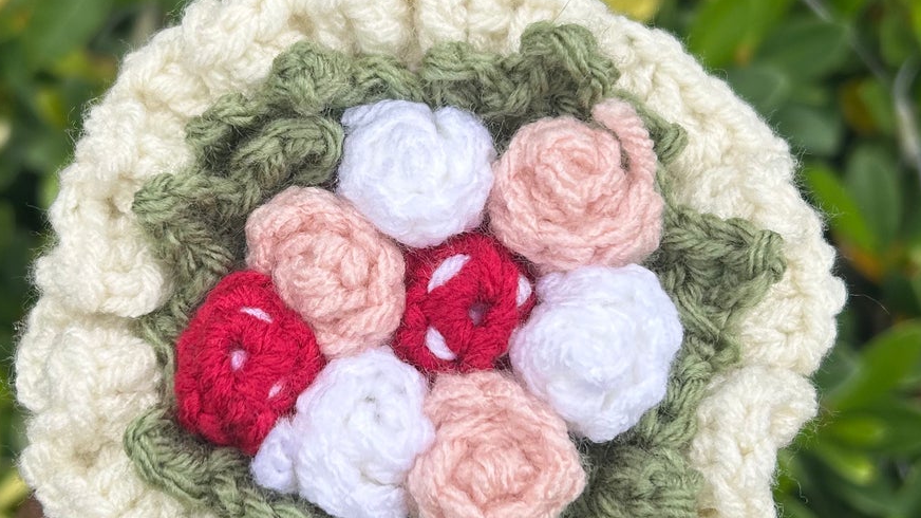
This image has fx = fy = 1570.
How far back from the lens is the crochet flower center at (438, 319) (inches)? Spell it out.
=> Twelve inches
From the camera, how far is the red crochet mushroom at (241, 362) (inches)? Spell it out.
=> Twelve inches
Tell me if the red crochet mushroom at (241, 362) is wider than 0.54 inches.
=> Yep
